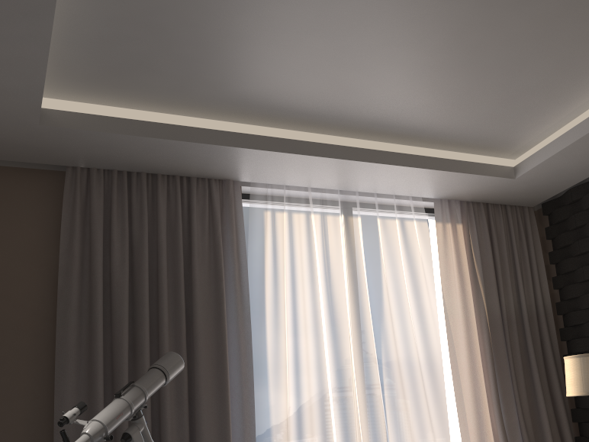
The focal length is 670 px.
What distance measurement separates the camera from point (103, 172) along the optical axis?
407 centimetres

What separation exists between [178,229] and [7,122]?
108 centimetres

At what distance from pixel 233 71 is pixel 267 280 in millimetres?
1472

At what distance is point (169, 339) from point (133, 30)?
174 centimetres

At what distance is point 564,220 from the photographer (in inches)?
192

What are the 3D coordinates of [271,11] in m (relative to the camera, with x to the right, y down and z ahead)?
(-0.09, -0.87, 2.85)

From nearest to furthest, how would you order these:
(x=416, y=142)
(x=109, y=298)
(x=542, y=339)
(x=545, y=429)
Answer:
1. (x=109, y=298)
2. (x=416, y=142)
3. (x=545, y=429)
4. (x=542, y=339)

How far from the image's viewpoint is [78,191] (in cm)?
397

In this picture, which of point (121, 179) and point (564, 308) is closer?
point (121, 179)

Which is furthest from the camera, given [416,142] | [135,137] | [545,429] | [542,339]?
[542,339]

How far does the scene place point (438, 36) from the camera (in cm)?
304

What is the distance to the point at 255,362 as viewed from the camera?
412 centimetres

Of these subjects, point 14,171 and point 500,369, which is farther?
point 500,369

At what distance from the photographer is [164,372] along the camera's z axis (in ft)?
10.9

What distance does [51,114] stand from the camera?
137 inches

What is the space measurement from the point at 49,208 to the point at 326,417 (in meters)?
2.01

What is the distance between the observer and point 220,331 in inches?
157

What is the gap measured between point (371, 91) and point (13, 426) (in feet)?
8.25

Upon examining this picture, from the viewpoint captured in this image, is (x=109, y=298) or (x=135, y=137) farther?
(x=109, y=298)

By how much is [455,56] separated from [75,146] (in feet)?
6.64

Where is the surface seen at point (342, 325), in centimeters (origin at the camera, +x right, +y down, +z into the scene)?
(31, 68, 434)

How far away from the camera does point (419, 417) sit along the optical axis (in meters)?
4.42

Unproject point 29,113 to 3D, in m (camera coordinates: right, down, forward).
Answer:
(-1.20, -0.49, 3.33)
